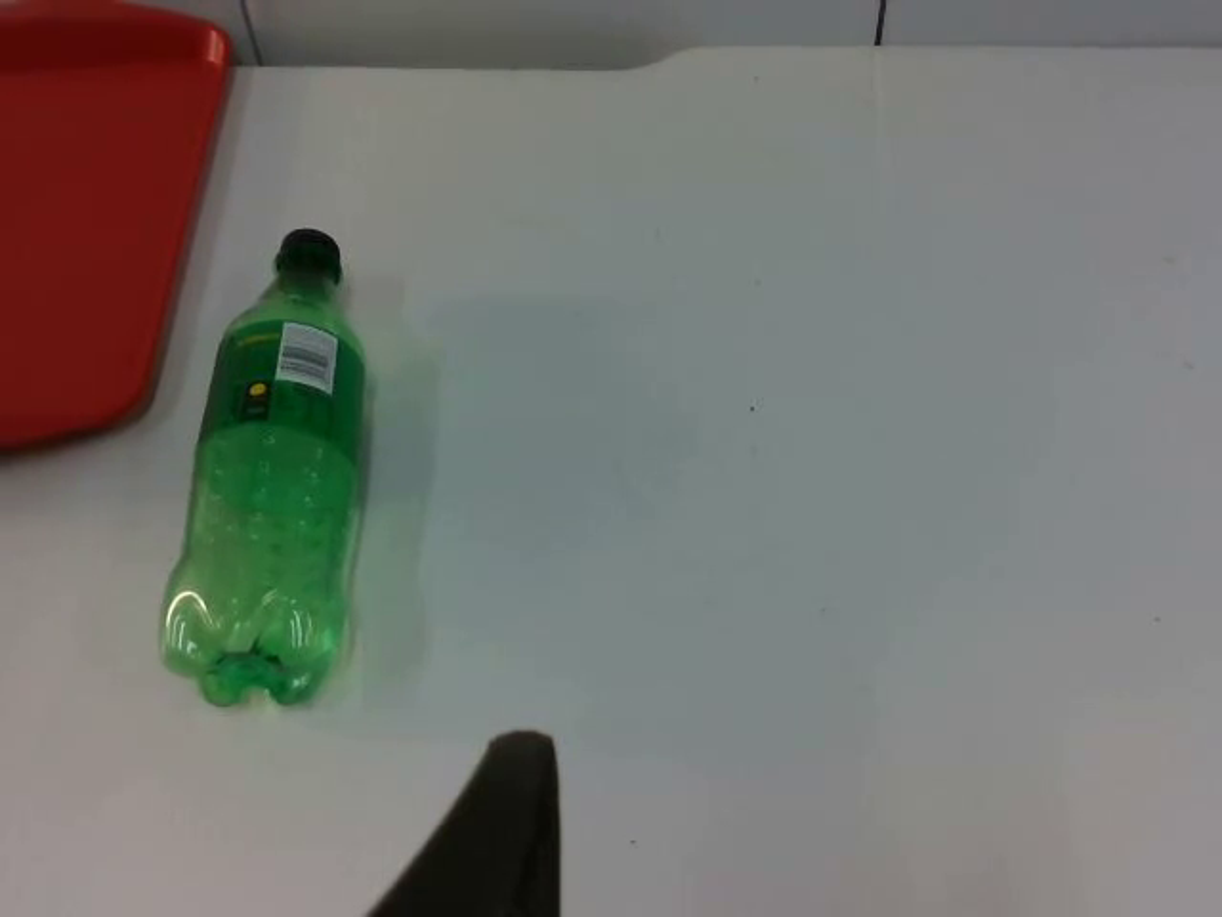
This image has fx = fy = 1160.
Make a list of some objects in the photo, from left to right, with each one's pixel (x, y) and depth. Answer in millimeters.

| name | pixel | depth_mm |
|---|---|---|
| red plastic tray | [109, 109] | 709 |
| green plastic bottle | [256, 597] | 421 |

